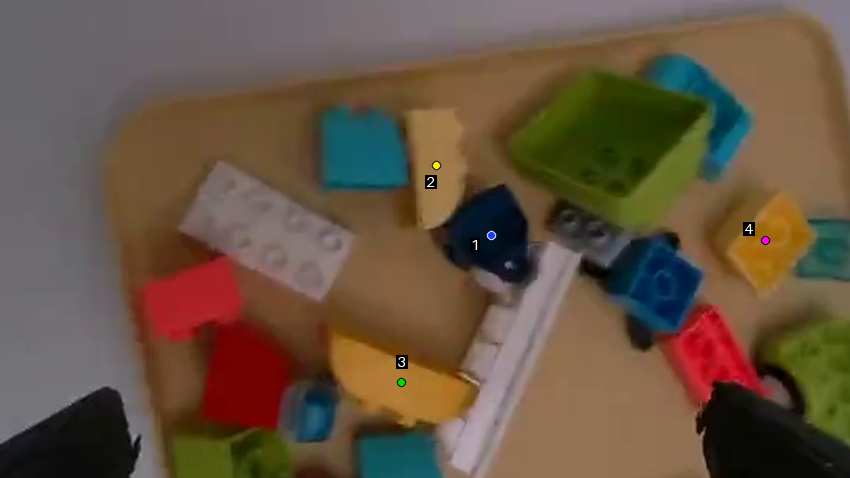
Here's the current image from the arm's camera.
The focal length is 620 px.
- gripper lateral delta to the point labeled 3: left 7 mm
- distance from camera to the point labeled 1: 255 mm
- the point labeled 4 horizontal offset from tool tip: right 174 mm
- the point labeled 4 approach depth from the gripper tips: 196 mm
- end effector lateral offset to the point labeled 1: right 30 mm
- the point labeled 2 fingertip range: 165 mm
